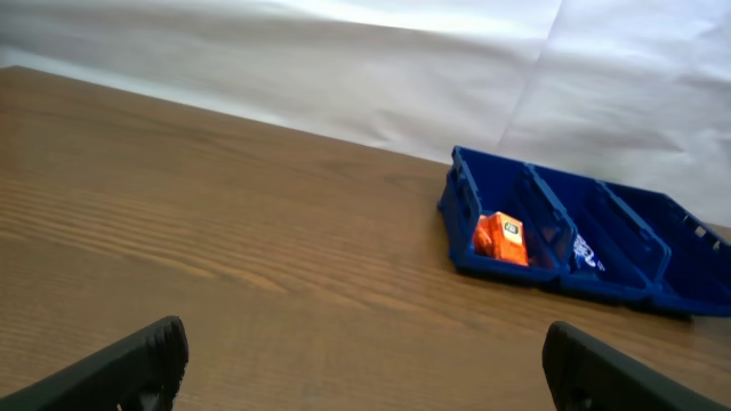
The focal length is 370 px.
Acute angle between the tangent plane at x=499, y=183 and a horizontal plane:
88 deg
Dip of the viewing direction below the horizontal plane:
32 deg
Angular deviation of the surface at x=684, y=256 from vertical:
4 deg
